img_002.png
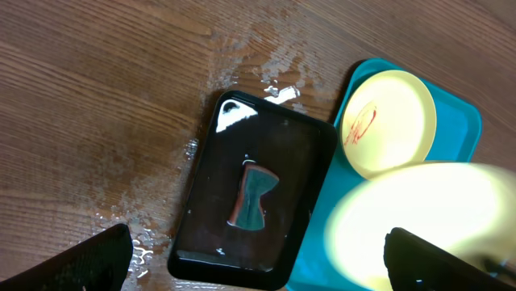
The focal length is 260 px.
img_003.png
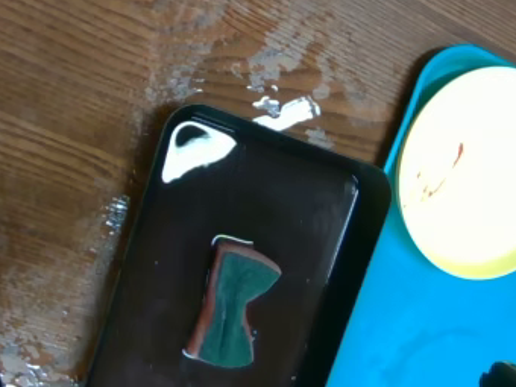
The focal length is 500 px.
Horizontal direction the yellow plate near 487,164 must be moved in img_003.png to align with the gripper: left.
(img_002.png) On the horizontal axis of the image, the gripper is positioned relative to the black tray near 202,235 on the right.
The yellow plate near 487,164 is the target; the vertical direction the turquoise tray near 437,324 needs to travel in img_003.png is up.
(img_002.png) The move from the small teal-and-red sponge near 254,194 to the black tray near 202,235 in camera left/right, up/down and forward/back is 7.8cm to the left, 6.1cm down and 1.1cm back.
